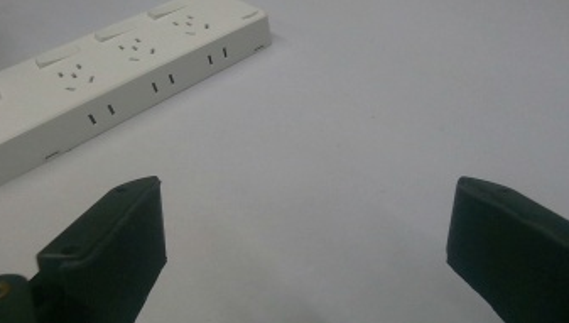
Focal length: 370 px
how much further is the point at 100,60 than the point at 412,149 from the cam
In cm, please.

Roughly 4.6 cm

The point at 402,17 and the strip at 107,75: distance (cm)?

Roughly 22.4 cm

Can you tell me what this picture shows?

A white power strip with several sockets lies on a pale surface, with two dark gripper fingers open in the foreground.

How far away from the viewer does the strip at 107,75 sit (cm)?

Roughly 23.1 cm

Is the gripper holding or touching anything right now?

No, it's empty

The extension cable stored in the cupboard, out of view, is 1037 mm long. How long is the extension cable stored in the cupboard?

1037 mm

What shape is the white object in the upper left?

A long rectangular bar

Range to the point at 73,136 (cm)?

Roughly 21.8 cm

